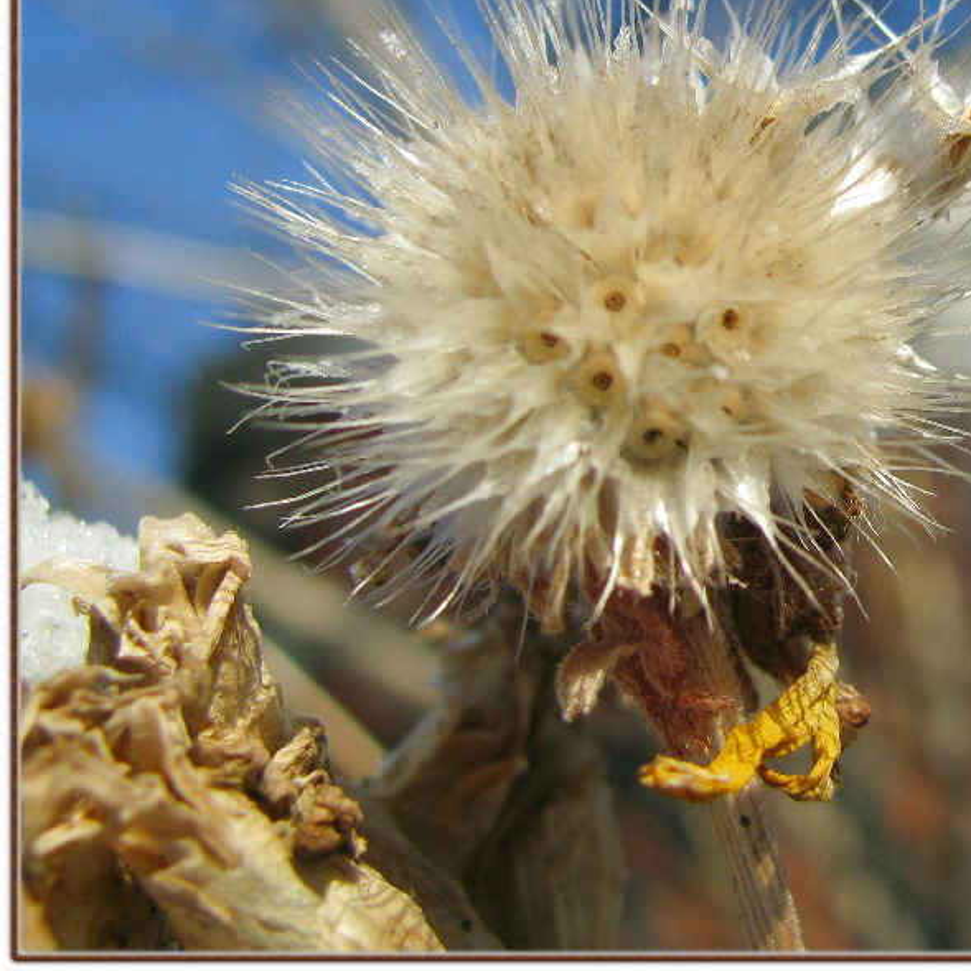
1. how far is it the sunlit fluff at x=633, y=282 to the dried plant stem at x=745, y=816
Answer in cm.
2 cm
